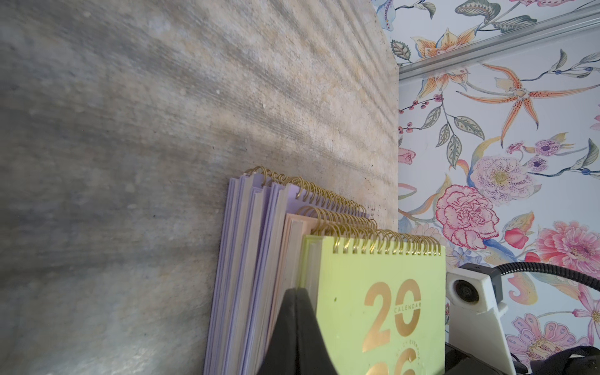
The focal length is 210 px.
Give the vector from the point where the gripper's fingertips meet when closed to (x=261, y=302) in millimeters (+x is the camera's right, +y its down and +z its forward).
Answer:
(-21, 13, 25)

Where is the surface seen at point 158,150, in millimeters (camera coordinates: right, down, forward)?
(-80, -18, 121)

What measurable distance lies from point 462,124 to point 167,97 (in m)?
0.723

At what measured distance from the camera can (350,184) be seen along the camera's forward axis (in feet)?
1.100

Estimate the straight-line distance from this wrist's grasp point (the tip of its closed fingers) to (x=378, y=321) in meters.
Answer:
0.071

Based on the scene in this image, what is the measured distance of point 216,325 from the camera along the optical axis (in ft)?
0.457

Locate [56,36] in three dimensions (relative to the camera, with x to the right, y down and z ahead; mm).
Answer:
(-105, -60, 91)

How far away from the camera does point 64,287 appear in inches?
3.57

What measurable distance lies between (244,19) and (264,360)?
0.209 m

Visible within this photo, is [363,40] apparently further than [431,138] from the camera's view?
No

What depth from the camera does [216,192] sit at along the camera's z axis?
15.0cm

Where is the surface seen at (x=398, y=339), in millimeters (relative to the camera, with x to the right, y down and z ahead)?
(70, 101, 145)

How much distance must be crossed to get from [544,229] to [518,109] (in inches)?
10.88

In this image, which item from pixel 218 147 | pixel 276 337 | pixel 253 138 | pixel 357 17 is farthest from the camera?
pixel 357 17

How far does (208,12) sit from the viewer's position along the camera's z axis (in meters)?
0.147

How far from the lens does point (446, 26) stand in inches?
20.68

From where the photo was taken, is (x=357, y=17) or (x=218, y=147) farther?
(x=357, y=17)

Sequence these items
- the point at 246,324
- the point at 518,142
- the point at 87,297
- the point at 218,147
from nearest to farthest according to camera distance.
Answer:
the point at 87,297
the point at 246,324
the point at 218,147
the point at 518,142

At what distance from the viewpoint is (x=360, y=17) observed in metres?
0.386

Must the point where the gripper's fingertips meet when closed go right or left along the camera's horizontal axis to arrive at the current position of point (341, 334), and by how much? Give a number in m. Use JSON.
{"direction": "right", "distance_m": 0.024}

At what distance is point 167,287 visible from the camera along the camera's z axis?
0.123 metres

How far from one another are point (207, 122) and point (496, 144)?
70.4 centimetres

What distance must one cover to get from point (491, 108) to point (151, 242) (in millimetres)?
775

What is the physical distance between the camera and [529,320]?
473 millimetres

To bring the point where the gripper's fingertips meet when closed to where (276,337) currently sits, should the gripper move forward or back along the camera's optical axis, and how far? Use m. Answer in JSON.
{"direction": "back", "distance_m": 0.028}

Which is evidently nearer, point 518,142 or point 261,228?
point 261,228

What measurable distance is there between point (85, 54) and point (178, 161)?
0.196 ft
